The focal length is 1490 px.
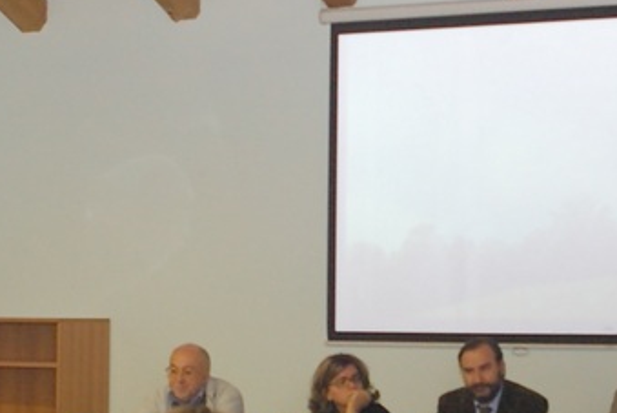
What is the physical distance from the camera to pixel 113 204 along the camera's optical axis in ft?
29.9

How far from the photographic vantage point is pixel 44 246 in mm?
9323

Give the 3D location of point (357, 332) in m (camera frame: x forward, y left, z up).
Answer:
(8.30, -0.27, -0.70)

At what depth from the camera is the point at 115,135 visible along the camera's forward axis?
29.9 feet

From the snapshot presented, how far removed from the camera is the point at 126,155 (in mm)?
9066

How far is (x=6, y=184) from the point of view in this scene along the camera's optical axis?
9.48 m

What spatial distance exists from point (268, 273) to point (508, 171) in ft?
5.10

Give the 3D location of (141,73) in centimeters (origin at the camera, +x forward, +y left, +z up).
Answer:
(906, 99, 79)

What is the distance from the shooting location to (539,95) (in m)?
7.89

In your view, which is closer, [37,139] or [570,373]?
[570,373]

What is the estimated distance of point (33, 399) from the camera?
9.31 metres

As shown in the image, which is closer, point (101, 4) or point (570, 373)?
point (570, 373)

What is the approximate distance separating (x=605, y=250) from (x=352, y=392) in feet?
6.20

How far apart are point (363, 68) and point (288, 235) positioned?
1.04 metres

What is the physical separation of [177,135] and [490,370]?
3.16 meters

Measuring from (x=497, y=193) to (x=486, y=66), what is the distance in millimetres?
694

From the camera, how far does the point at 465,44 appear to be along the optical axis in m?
8.10

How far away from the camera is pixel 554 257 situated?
307 inches

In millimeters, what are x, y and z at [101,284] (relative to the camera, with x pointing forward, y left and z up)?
(9120, 1235, -471)

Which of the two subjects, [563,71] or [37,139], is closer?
[563,71]

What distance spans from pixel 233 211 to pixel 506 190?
1678mm
